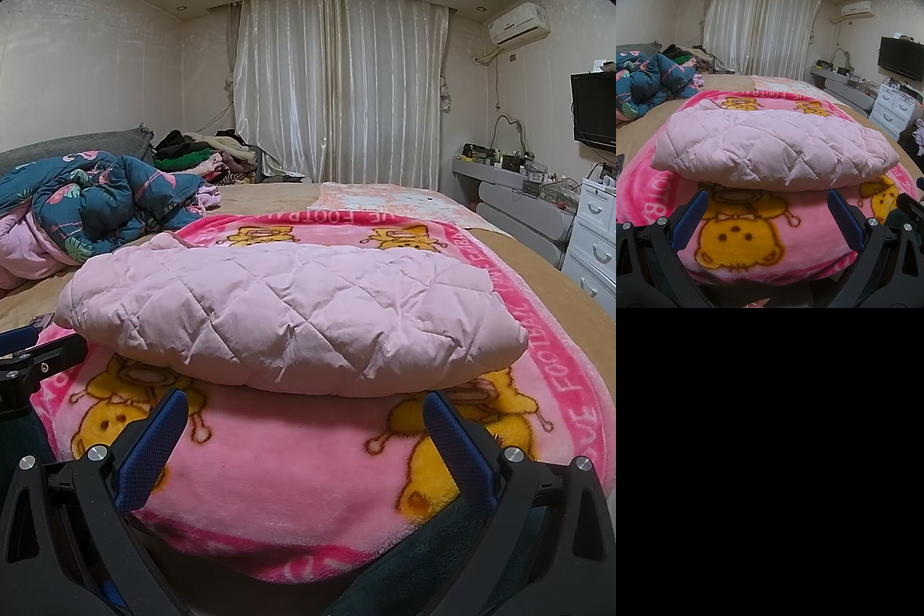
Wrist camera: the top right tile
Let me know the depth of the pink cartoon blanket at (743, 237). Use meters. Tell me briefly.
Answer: The pink cartoon blanket at (743, 237) sits about 0.21 metres away.
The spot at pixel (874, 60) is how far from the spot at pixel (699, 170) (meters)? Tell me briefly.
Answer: Approximately 2.59 metres.
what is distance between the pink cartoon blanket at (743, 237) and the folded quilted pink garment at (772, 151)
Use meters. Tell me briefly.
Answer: It's about 0.15 metres.
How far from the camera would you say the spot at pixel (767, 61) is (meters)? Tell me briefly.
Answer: Roughly 2.44 metres from the viewpoint.
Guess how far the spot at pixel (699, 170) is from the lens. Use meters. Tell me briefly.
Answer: It's about 0.20 metres away.
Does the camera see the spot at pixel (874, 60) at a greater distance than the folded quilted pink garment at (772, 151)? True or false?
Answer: True.
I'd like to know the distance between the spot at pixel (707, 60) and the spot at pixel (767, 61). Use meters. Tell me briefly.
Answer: The distance is about 1.17 metres.
